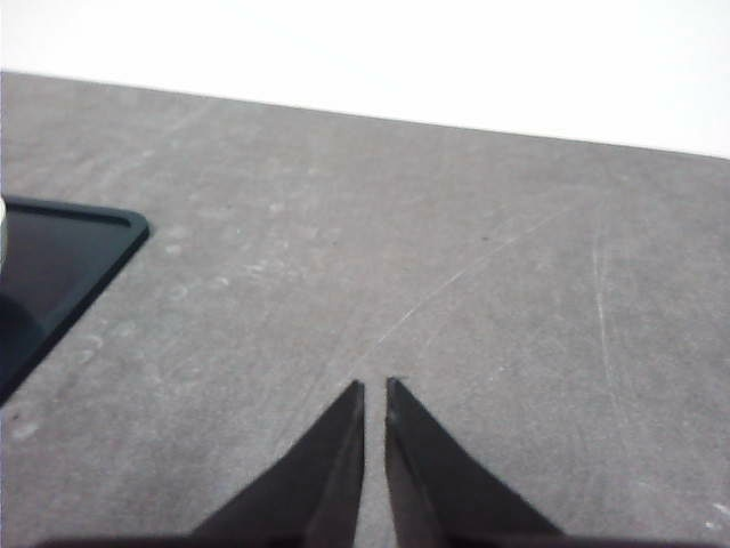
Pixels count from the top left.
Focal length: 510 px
Question: What's the depth of the spot at pixel (453, 260) in this frame? In cm, please. A rough figure will do. Answer in a sentence.
Answer: The camera sees the spot at pixel (453, 260) at a depth of 42 cm.

Question: Depth of the tray at (57, 257) from the viewer? In cm, please. A rough figure will do. Answer in a sentence.
Answer: The camera is separated from the tray at (57, 257) by 36 cm.

Question: The spot at pixel (220, 45) closer than 100 cm to the lens? Return a boolean.
Answer: True

Question: How much depth separates the spot at pixel (556, 420) from the spot at pixel (696, 155)? In cm, please. A rough figure will do. Answer in a sentence.
Answer: Behind the spot at pixel (556, 420), at a greater camera distance, sits the spot at pixel (696, 155), by 40 cm.

